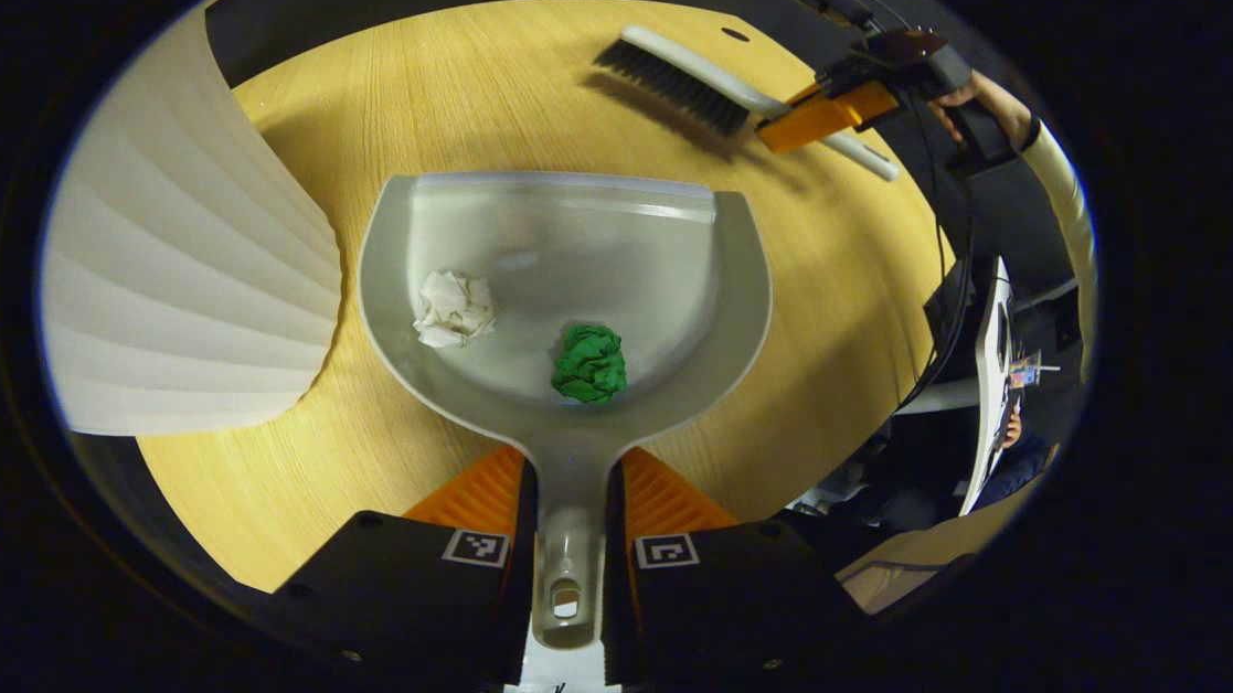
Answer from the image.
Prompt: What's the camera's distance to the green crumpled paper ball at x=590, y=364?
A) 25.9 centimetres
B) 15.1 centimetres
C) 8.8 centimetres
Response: B

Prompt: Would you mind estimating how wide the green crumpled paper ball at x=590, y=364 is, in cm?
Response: 3.1 centimetres

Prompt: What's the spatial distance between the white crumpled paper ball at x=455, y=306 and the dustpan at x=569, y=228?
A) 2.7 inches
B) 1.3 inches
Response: A

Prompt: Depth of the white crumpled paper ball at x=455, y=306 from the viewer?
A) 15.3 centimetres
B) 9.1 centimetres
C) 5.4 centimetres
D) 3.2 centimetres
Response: A

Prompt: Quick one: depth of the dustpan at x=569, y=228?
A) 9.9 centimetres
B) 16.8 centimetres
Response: B

